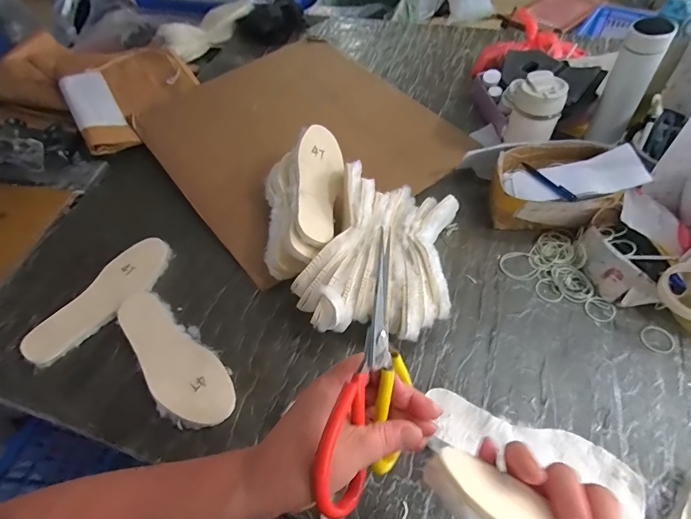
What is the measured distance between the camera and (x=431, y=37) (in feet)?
3.444

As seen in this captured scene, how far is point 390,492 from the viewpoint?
480mm

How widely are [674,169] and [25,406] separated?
104.0 cm

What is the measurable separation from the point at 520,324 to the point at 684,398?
21.5 cm

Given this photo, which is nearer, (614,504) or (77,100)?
(614,504)

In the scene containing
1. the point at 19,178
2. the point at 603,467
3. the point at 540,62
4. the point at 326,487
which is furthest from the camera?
the point at 19,178

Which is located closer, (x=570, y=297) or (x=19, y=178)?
(x=570, y=297)

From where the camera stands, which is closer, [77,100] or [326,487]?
[326,487]

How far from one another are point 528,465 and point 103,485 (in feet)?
0.979

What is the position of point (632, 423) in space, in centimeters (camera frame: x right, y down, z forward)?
(37.0, 21.2, 50.4)

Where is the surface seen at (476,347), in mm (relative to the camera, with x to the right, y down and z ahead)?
(196, 132, 582)

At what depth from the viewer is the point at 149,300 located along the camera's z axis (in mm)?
651

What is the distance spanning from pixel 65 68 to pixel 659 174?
1283 mm

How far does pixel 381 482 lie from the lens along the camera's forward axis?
487mm

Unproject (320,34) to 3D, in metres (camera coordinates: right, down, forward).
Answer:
(-0.070, -0.638, 1.111)

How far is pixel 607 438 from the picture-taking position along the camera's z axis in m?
0.498

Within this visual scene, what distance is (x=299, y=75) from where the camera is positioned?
0.891 meters

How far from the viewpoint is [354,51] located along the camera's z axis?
1048 millimetres

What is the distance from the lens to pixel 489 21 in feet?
7.346

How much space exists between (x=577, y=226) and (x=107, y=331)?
0.789 m

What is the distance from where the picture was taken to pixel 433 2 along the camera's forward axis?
95.71 inches

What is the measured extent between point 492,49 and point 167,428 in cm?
101.6

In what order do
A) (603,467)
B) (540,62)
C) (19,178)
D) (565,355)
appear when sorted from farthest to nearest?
(19,178) → (540,62) → (565,355) → (603,467)
